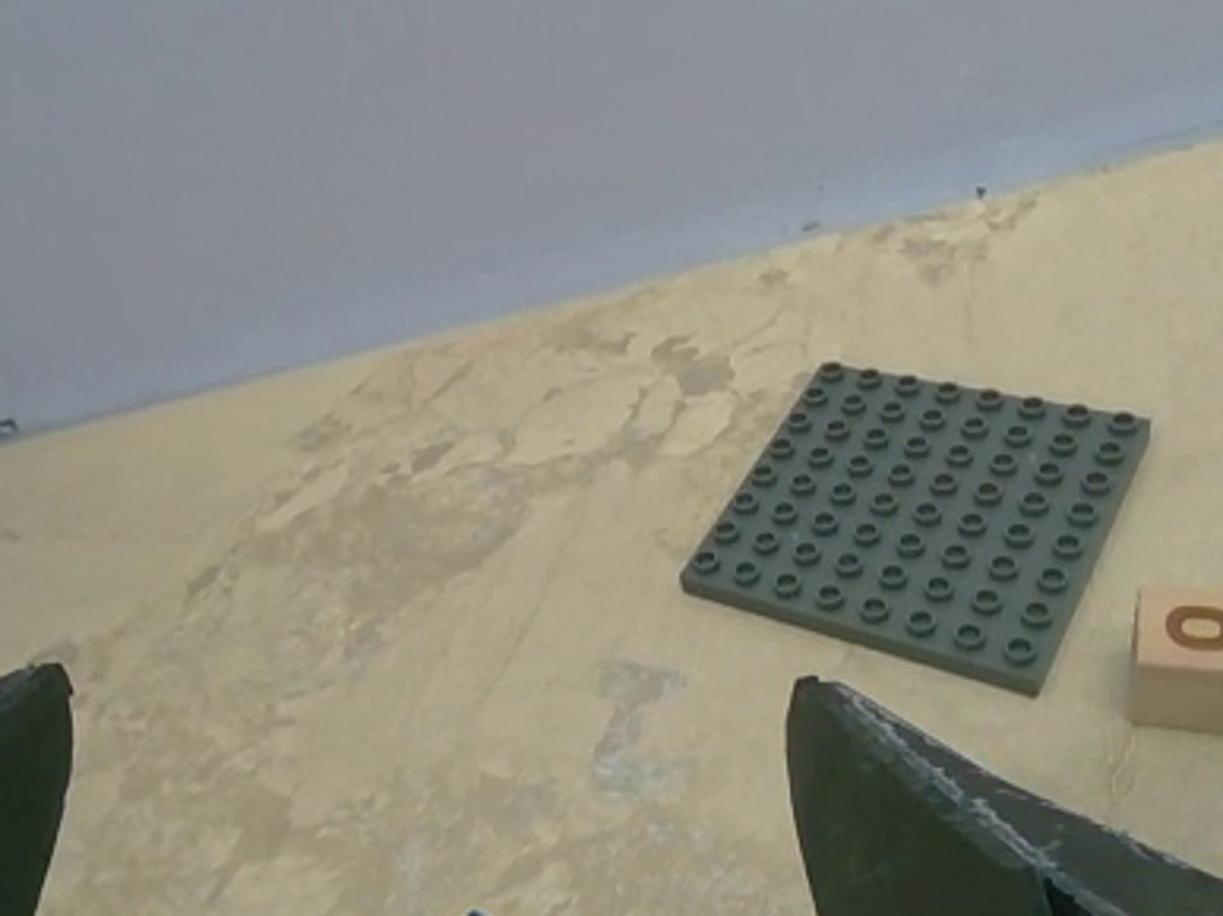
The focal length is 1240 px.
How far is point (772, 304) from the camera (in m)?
0.567
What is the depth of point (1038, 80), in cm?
58.7
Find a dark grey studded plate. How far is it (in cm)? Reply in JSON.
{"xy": [927, 522], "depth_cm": 43.6}
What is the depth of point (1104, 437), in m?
0.442
